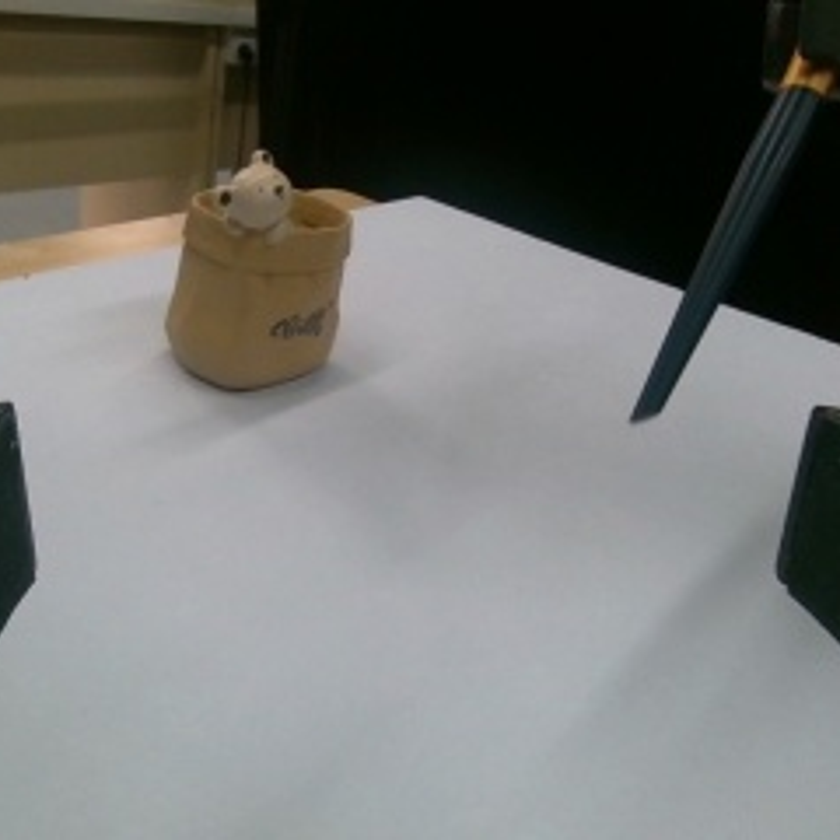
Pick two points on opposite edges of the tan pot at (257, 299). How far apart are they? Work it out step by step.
Actual span ≈ 7.5 cm
Edge pixels: (179, 278), (338, 300)
Apparent span = √((338 − 179)² + (300 − 278)²) = 161 px
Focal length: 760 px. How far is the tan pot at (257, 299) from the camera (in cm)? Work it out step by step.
Depth = focal length × actual span ÷ apparent span = 760 × 7.5 ÷ 161 = 35.4 cm
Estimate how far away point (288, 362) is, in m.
0.360
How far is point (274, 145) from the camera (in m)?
1.650
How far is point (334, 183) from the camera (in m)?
1.523
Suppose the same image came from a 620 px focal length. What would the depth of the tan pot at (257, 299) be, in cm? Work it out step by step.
Depth = focal length × actual span ÷ apparent span = 620 × 7.5 ÷ 161 = 28.9 cm
